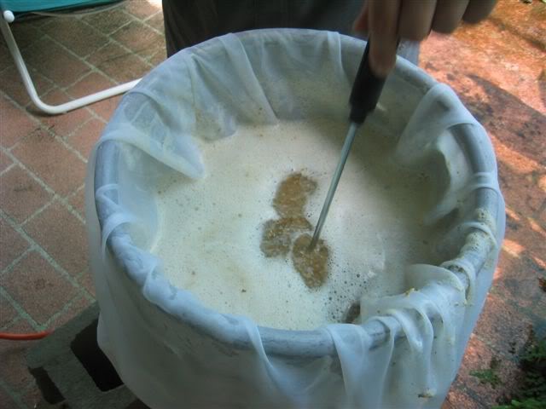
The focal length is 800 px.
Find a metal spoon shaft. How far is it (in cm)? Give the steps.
Pixel: (334, 181)
Opposite edges: (310, 248), (355, 123)
Size in pixels = sqrt((355 - 310)**2 + (248 - 123)**2) = 133 px
Actual size ~ 14.0 cm
Depth = focal length * actual size / size in pixels = 800 * 14.0 / 133 = 84.2 cm
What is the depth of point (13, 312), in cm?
127.6
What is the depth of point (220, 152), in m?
1.00
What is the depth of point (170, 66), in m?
0.90
